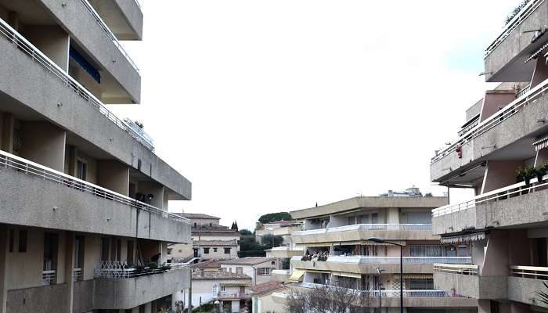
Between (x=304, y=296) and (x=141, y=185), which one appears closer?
(x=141, y=185)

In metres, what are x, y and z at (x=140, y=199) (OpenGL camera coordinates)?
(-6.07, -1.94, -32.12)

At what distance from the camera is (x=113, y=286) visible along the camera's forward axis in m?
24.2

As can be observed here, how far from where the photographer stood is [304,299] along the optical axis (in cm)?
5053

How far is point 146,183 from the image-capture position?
34531 millimetres

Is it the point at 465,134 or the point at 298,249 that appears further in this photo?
the point at 298,249

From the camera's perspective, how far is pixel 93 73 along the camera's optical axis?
2388cm

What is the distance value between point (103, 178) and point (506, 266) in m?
14.7

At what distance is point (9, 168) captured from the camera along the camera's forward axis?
47.7ft

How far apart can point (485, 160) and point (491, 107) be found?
9.26ft

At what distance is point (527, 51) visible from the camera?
2130 centimetres

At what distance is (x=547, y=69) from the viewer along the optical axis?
21875mm

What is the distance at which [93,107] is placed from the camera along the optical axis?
20953 millimetres

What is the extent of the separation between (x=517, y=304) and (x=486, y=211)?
3.35 m

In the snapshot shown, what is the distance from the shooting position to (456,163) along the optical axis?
27625 millimetres

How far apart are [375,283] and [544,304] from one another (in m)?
30.3

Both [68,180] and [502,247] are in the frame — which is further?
[502,247]

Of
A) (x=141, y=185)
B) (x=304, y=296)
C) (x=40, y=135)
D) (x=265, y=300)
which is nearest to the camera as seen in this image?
(x=40, y=135)

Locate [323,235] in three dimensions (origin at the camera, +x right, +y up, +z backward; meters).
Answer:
(4.23, -6.75, -60.00)

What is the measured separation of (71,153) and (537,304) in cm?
1463

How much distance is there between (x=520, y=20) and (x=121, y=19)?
1423 cm

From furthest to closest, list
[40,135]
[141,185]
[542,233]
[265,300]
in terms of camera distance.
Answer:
[265,300] → [141,185] → [542,233] → [40,135]

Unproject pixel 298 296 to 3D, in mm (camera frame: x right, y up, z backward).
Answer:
(1884, -10737, -53938)
